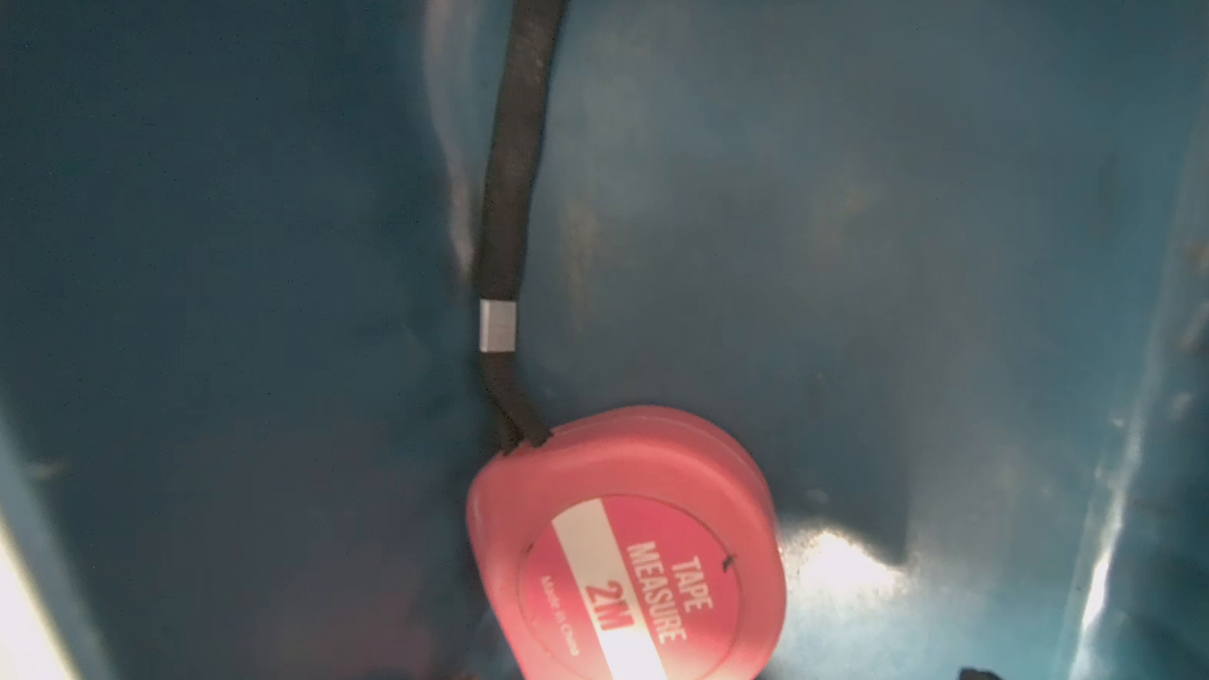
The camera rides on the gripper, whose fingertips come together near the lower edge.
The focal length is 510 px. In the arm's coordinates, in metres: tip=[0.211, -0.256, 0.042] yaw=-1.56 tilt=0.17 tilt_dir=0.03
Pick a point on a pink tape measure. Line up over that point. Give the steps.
Pink tape measure: pixel (626, 572)
Where the gripper would land: (682, 626)
Error right in the picture ≈ -0.011 m
Error up in the picture ≈ 0.011 m
Picture right, in the arm's axes = (cos(yaw), sin(yaw)) = (cos(-1.56), sin(-1.56)) = (0.011, -1.000)
Picture up, in the arm's axes = (-sin(yaw), cos(yaw)) = (1.000, 0.011)
Move = error right · picture right + error up · picture up = -0.011 · (0.011, -1.000) + 0.011 · (1.000, 0.011) = (0.011, 0.011) m
Target = tip + move = (0.211, -0.256) + (0.011, 0.011) = (0.222, -0.245) m
Length of the move = √(0.011² + 0.011²) = 0.016 m
Already lined up (within 0.02 m)? 0.016 < 0.02, so yes
